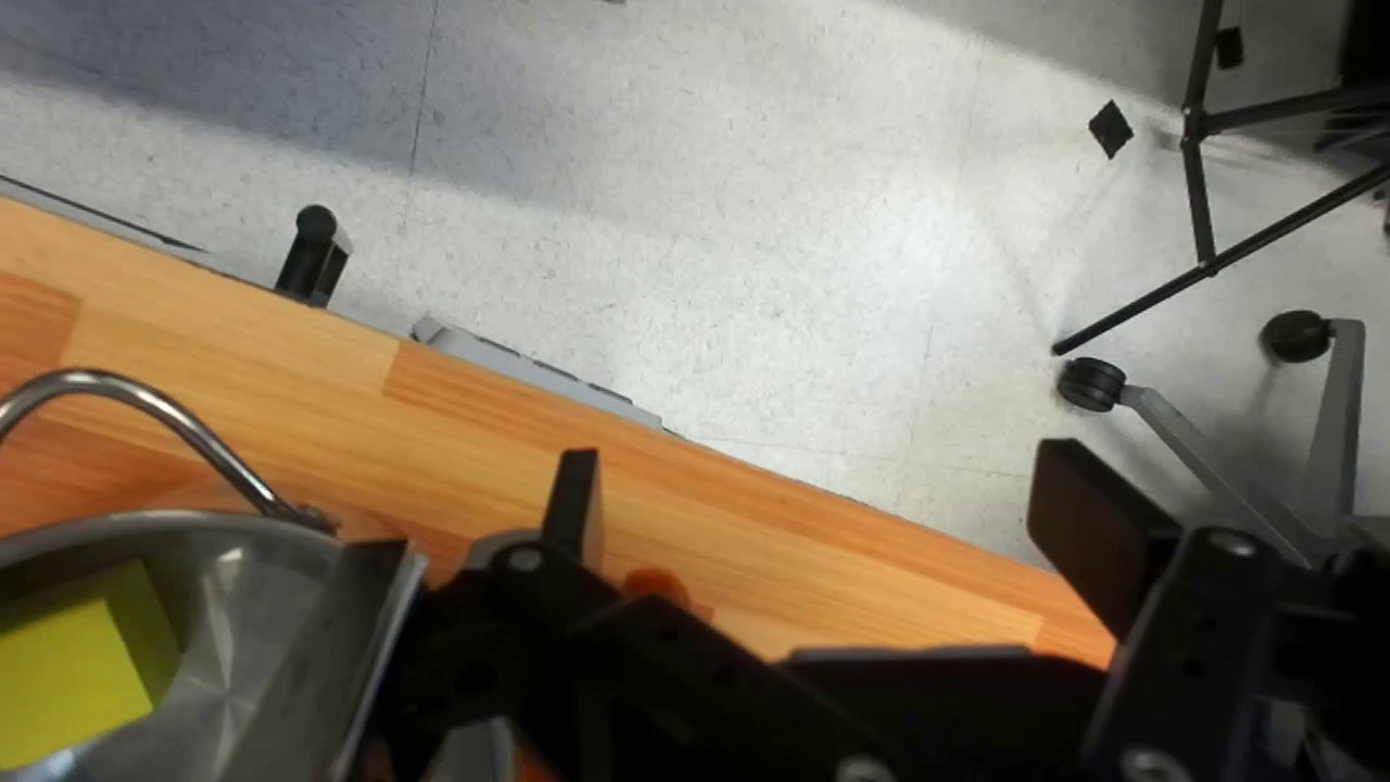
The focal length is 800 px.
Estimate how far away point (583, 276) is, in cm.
82.8
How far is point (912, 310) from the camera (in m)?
0.96
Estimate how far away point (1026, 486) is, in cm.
105.0
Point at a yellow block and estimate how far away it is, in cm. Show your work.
Location: (70, 680)
Edge pixels: (47, 602), (100, 735)
Size in pixels = √((100 - 47)² + (735 - 602)²) = 143 px
Real size ≈ 3.1 cm
Depth = focal length · real size / size in pixels = 800 · 3.1 / 143 = 17.3 cm
